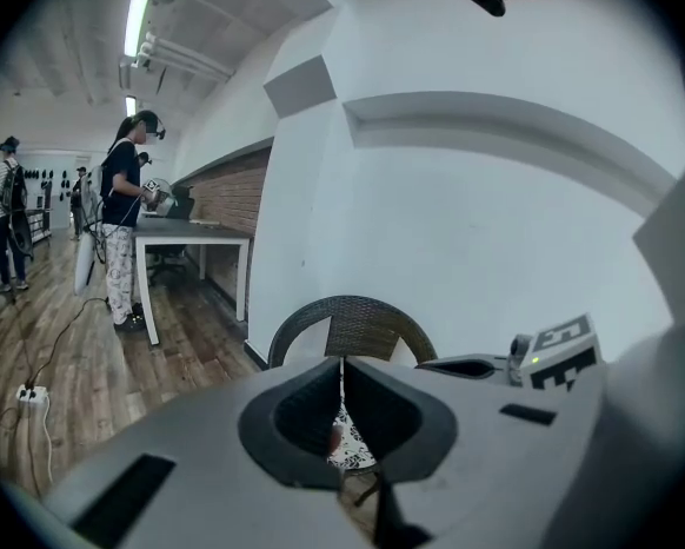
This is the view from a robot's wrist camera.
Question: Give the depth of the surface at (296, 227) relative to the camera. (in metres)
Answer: 0.728m

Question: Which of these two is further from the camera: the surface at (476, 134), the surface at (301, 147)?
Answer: the surface at (301, 147)

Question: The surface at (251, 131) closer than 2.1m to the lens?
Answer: yes

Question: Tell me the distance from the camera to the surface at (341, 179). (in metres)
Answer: 0.737m

